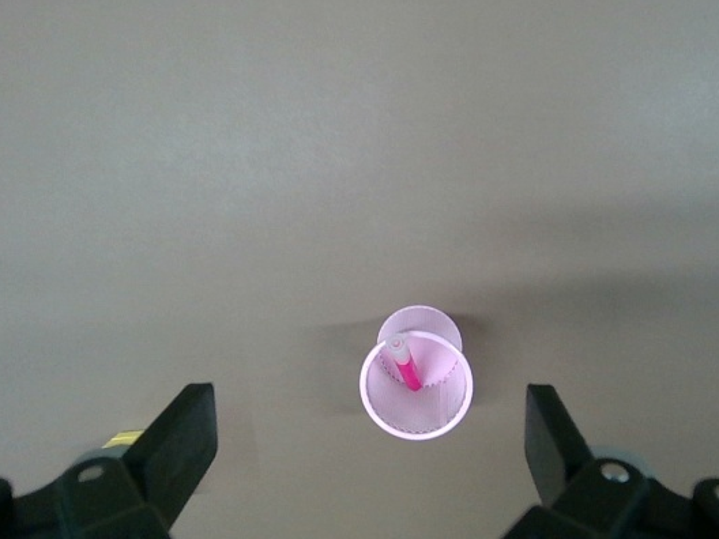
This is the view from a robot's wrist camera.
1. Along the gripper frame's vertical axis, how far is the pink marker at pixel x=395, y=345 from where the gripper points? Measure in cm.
The up/down move of the end effector in its own frame that lines it up with the pink marker at pixel x=395, y=345 is 6 cm down.
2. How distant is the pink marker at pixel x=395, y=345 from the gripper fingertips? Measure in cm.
The fingertips are 25 cm from the pink marker at pixel x=395, y=345.
